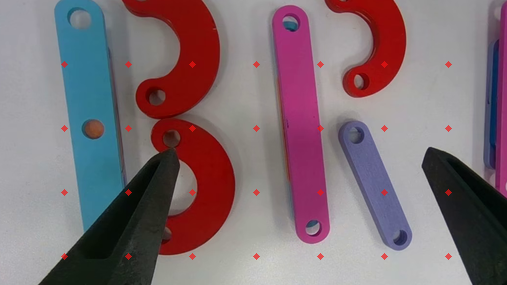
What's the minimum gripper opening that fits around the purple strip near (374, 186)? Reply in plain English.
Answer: The real-world width of the purple strip near (374, 186) is close to 1.9 cm.
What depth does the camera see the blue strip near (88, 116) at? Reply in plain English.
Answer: The distance from the camera to the blue strip near (88, 116) is 14.8 cm.
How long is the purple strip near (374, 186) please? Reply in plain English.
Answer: The overall length of the purple strip near (374, 186) works out to 8.8 cm.
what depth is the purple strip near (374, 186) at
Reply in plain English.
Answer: The purple strip near (374, 186) has a depth from the camera of 19.1 cm.
